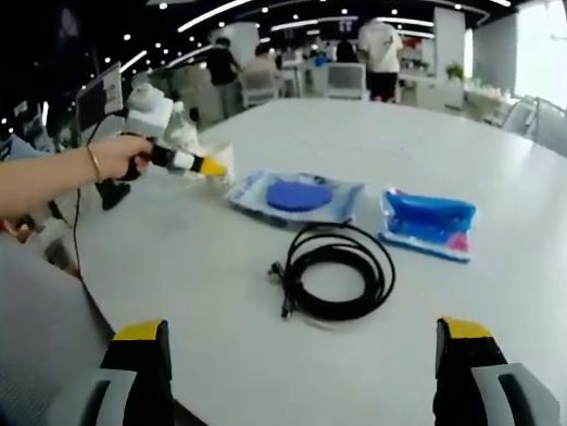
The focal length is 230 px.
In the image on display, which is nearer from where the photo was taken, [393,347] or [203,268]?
[393,347]

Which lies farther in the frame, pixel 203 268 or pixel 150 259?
pixel 150 259

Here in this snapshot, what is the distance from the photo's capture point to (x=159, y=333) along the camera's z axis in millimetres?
83

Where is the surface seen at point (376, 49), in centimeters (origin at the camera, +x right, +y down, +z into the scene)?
(98.2, -184.4, 193.1)

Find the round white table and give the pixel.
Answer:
(558, 292)

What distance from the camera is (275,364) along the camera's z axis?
172 millimetres

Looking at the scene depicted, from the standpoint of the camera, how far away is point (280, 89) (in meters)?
2.97

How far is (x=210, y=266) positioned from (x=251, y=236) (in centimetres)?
7.1

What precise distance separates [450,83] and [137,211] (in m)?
3.47

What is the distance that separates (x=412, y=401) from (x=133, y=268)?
0.38 meters

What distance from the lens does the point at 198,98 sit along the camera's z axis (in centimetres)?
411.5

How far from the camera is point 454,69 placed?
2.14m

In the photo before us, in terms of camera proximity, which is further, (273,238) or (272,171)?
(272,171)

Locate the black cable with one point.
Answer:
(331, 270)

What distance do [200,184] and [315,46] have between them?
3.74 meters

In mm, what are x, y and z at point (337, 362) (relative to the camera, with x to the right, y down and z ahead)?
(45, 130, 165)

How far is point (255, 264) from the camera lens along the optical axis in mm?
272

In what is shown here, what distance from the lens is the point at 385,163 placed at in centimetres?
43.4

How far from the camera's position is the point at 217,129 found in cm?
81.5
